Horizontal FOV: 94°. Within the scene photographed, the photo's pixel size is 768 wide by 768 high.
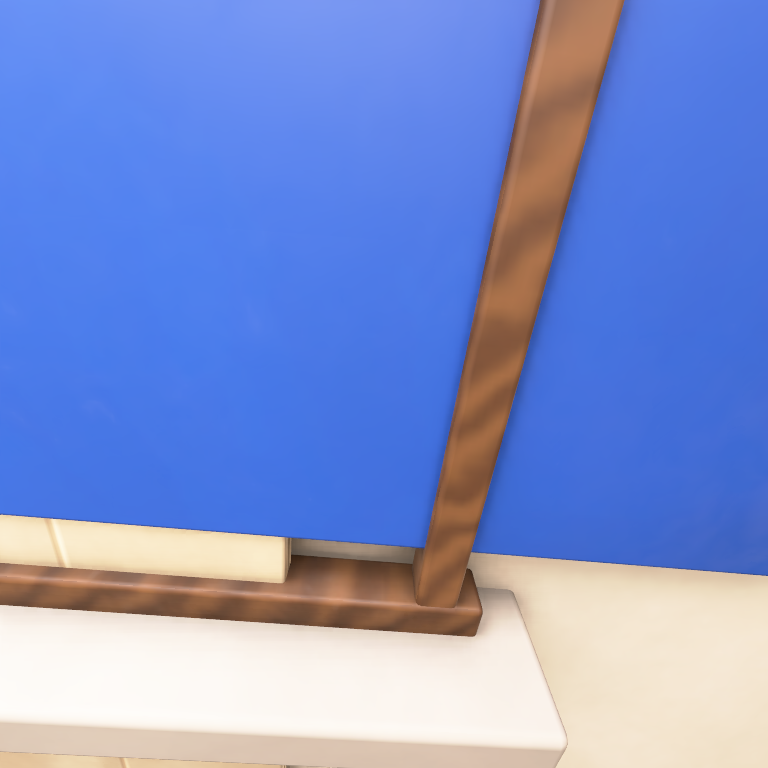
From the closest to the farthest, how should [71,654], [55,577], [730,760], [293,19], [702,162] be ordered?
[293,19], [702,162], [71,654], [55,577], [730,760]

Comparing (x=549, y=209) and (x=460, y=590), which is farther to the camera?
(x=460, y=590)

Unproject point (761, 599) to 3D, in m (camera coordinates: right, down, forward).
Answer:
(0.376, 0.215, 0.355)

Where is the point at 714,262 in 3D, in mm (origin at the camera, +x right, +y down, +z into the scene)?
(183, -67, 197)

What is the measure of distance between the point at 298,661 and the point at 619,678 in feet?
1.237

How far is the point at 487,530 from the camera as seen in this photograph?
0.269 meters

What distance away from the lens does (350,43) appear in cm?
16.0

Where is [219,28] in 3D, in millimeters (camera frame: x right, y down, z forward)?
(-73, -157, 158)

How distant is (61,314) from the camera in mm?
205

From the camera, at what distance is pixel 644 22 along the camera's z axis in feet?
0.519

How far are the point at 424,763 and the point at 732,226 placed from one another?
1.266 feet

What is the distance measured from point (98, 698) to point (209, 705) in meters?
0.072

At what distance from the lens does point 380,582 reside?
0.995ft

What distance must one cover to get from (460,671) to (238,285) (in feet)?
1.047

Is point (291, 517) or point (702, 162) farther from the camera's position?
point (291, 517)

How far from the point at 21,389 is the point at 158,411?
3.26 inches

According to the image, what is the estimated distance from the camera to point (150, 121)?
0.170 metres

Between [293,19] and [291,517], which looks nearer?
[293,19]

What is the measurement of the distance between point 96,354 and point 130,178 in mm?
103

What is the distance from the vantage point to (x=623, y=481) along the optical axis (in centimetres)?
25.3

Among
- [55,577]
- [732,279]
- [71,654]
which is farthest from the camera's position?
[55,577]

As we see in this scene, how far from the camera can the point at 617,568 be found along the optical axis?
0.337 m

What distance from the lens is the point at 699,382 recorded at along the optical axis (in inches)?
8.83
